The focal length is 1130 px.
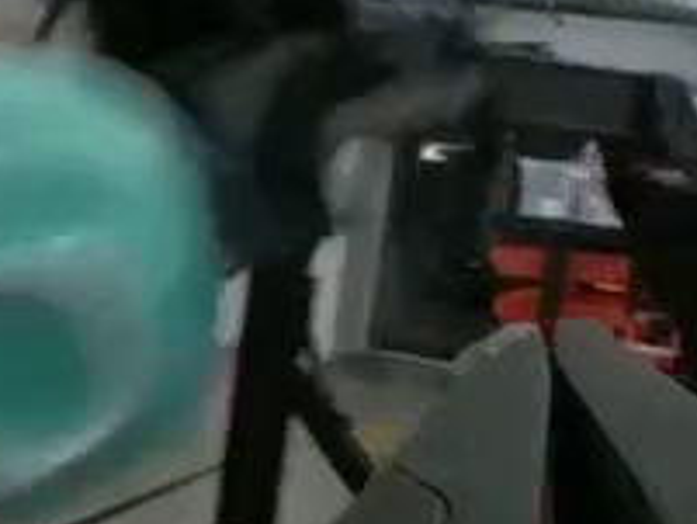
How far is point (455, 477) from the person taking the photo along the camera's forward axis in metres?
0.073

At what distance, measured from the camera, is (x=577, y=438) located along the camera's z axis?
8.8cm

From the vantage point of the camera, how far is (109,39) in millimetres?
347

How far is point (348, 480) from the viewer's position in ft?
2.561

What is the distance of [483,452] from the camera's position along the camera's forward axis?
0.252 feet

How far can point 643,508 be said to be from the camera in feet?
0.237
